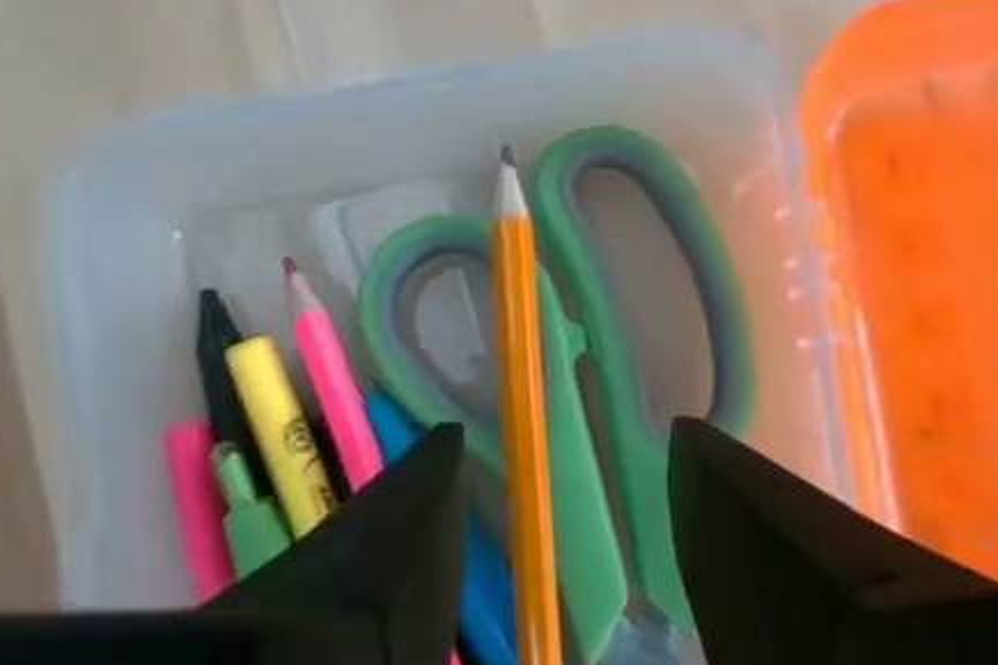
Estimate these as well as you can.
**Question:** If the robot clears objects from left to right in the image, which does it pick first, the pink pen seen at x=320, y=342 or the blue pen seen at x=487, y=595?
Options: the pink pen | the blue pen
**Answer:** the pink pen

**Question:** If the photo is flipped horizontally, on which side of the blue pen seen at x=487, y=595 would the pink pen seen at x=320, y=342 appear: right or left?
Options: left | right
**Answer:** right

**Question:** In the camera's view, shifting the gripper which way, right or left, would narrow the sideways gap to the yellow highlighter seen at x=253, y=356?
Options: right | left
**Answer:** left

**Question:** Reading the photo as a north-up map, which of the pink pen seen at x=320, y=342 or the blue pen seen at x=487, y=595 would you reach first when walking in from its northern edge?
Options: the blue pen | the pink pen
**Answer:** the pink pen

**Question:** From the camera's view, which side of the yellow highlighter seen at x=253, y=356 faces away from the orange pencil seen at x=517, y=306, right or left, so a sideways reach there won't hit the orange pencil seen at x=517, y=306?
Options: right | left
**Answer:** left

